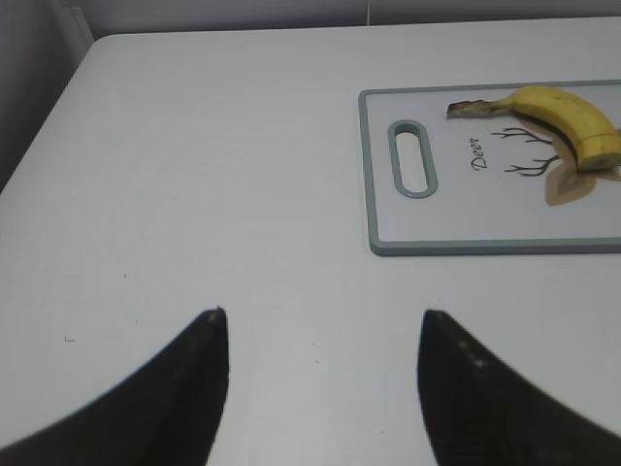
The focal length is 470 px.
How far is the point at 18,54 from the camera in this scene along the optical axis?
1.945 ft

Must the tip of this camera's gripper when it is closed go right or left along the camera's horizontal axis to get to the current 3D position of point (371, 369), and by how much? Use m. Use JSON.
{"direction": "right", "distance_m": 0.039}

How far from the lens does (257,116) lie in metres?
0.54

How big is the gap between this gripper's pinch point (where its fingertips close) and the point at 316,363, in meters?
0.24

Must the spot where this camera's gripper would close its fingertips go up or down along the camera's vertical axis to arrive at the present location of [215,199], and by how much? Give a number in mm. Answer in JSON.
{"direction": "up", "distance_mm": 51}

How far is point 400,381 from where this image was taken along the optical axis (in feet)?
1.09

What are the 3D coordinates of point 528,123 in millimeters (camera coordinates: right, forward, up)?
(222, 496, 98)

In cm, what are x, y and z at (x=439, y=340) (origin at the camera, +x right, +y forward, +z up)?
(2.7, 10.3, -2.6)

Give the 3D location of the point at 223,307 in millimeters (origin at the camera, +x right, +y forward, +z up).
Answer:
(-71, 379, -71)

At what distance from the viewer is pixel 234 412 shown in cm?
32.6

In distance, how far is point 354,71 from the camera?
0.59 metres

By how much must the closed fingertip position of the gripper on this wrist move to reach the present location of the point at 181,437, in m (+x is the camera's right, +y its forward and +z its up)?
(-0.025, -0.036, -0.006)

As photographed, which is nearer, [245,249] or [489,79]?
[245,249]

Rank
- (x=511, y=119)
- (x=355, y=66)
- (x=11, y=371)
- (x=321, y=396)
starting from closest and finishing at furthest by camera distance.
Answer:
(x=321, y=396)
(x=11, y=371)
(x=511, y=119)
(x=355, y=66)

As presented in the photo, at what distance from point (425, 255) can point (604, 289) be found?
13.7 cm

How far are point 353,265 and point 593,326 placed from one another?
182 mm

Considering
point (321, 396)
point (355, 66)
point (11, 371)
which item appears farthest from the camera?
point (355, 66)

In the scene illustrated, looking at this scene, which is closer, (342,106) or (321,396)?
(321,396)

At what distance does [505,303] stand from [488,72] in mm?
315

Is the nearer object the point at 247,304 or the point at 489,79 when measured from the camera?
the point at 247,304

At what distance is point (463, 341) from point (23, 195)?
496 millimetres

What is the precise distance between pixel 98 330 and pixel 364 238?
22.7 cm

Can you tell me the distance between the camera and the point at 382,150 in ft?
1.58

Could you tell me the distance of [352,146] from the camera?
497 millimetres

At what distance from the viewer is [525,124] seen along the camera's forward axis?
0.49m

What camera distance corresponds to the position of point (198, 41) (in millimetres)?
656

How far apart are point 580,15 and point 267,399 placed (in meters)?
0.65
